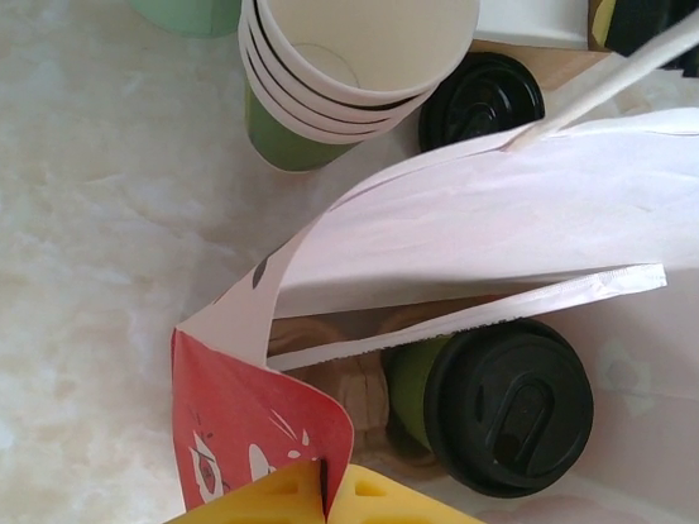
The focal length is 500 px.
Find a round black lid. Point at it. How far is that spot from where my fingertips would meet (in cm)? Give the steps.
Where the fingertips would meet: pixel (328, 489), depth ≈ 9.4 cm
Round black lid: pixel (491, 95), depth ≈ 33.8 cm
Ahead = object depth - fingertip depth = 33.8 - 9.4 = 24.4 cm
Right of the fingertips ≈ 11.3 cm
Down from the fingertips ≈ -17.9 cm
Straight-line distance = sqrt(ahead^2 + right^2 + down^2) = sqrt(24.4^2 + 11.3^2 + (-17.9)^2) = 32.3 cm
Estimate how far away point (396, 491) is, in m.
0.08
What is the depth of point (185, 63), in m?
0.32
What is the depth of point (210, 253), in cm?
31.9
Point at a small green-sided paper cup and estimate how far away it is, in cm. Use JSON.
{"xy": [286, 151], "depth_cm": 28.2}
